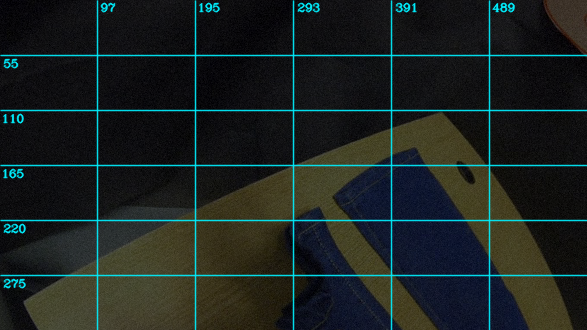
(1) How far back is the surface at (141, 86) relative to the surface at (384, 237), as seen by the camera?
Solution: 192 mm
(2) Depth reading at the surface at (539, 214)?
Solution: 495 mm
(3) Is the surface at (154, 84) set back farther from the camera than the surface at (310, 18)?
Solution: no
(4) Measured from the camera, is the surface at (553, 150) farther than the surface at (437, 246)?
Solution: yes
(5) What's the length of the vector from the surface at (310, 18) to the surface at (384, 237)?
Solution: 558 mm
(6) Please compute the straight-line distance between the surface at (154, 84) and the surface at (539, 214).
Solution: 957 mm
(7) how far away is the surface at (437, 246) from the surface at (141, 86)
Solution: 586 mm
